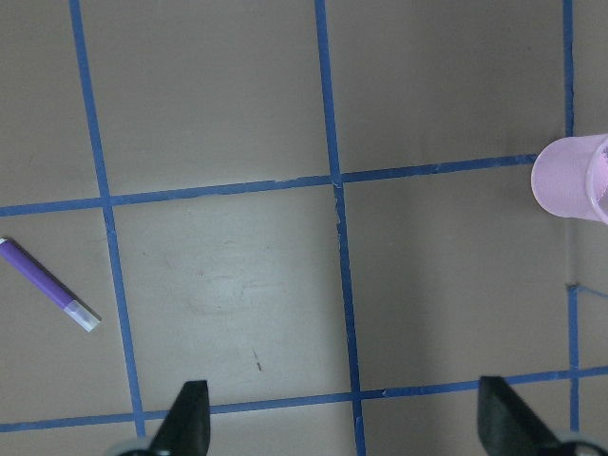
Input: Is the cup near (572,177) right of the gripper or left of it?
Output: Right
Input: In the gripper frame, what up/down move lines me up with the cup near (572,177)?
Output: Up by 7.7 centimeters
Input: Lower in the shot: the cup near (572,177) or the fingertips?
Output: The fingertips
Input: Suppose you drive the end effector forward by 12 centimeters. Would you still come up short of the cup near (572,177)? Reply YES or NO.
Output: YES
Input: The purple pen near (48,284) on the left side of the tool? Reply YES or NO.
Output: YES
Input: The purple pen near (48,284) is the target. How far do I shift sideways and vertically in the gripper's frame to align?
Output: Left by 28.4 centimeters, down by 3.4 centimeters
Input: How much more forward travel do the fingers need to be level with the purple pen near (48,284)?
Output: 29.5 centimeters
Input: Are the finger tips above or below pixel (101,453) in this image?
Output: Above
